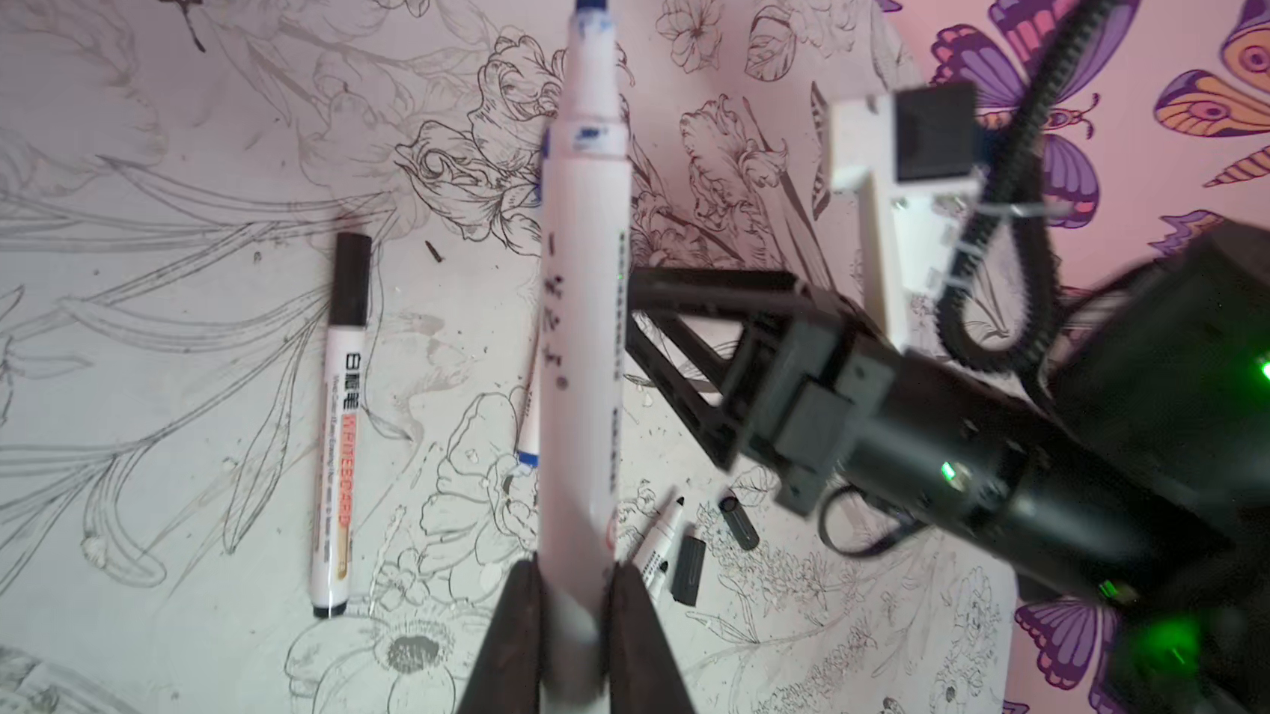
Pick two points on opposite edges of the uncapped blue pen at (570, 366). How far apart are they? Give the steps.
True size ≈ 1.3 cm
Edge pixels: (538, 366), (623, 367)
Size in the image = √((623 - 538)² + (367 - 366)²) = 85 px
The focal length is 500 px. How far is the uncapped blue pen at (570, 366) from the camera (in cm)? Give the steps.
Distance = focal length · true size / size in the image = 500 · 1.3 / 85 = 7.6 cm
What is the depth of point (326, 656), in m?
0.20
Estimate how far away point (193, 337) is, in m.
0.18
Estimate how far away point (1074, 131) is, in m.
0.50
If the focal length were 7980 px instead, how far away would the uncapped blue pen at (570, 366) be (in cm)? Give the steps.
Distance = focal length · true size / size in the image = 7980 · 1.3 / 85 = 122.0 cm
